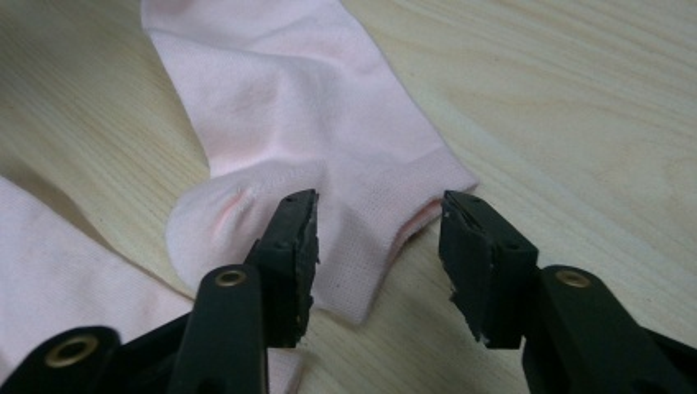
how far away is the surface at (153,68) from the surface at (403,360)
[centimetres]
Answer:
Approximately 15.7 cm.
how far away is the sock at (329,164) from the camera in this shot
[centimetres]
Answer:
That's 11.0 cm.
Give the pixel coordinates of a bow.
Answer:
No bow in view, so I can't say.
